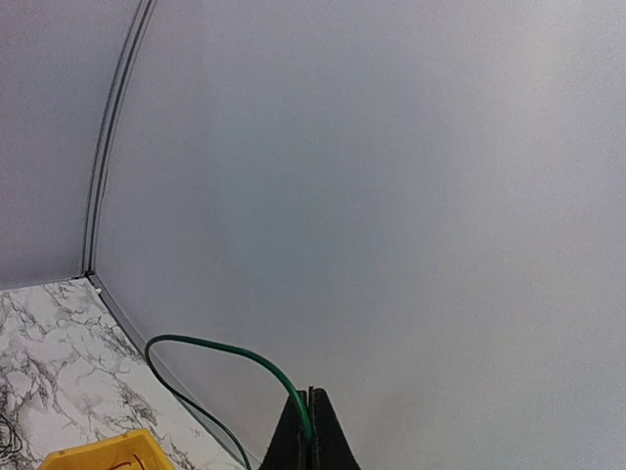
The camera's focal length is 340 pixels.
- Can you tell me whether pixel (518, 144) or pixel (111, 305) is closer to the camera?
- pixel (518, 144)
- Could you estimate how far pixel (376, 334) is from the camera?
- 34.4 cm
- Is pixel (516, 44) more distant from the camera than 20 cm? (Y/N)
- Y
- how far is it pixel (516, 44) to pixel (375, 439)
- 45.6 cm
